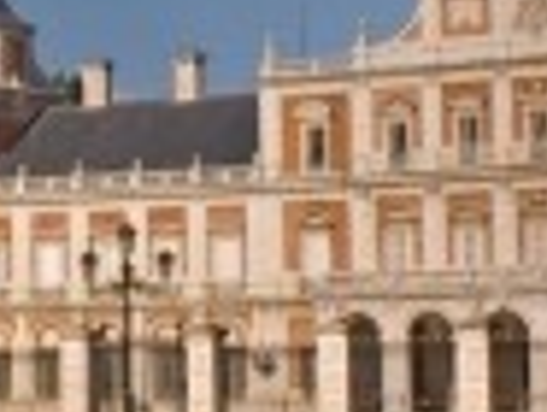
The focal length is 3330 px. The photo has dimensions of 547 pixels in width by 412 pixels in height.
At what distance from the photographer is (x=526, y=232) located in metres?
80.6

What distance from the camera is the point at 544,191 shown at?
80.3m

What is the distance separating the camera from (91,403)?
46731 mm

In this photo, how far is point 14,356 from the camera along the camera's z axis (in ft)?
200
